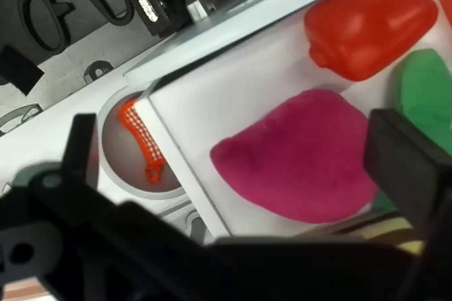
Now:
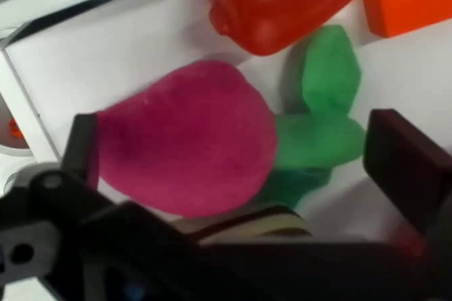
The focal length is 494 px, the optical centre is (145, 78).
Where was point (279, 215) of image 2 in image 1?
[394, 219]
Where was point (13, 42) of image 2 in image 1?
[155, 91]
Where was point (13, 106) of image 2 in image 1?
[160, 141]
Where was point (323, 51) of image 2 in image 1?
[418, 72]
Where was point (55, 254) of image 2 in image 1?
on the gripper
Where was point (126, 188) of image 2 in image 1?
[256, 199]
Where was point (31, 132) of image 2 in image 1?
[178, 164]
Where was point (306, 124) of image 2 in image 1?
hidden
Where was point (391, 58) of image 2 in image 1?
out of view
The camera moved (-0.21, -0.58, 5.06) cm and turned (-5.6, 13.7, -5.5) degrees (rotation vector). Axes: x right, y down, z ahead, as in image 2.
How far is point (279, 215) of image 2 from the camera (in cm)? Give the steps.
In image 1: (394, 219)
Lens distortion: small
With the camera's turn undone = (394, 219) rotated by (5.6, -13.7, 5.5) degrees = (245, 174)
Disparity in y = 174 − 215 = -41 px
Pixels from centre = 174 − 78 = 96 px
Depth = (focal length × move down − pixels from centre × move ahead) ÷ disparity = (494 × (-0.58) − 96 × 5.06) ÷ (-41) = (-286.52 − 485.76) ÷ (-41) = -772.28 ÷ (-41) = 18.8 cm
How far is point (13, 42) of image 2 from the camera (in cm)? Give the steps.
In image 1: (155, 91)
Lens distortion: small
With the camera's turn undone = (155, 91) rotated by (5.6, -13.7, 5.5) degrees = (36, 37)
Disparity in x = 36 − 13 = 23 px
Pixels from centre = 36 − 145 = -109 px
Depth = (focal length × move right − pixels from centre × move ahead) ÷ disparity = (494 × (-0.21) − (-109) × 5.06) ÷ 23 = (-103.74 − (-551.54)) ÷ 23 = 447.8 ÷ 23 = 19.5 cm
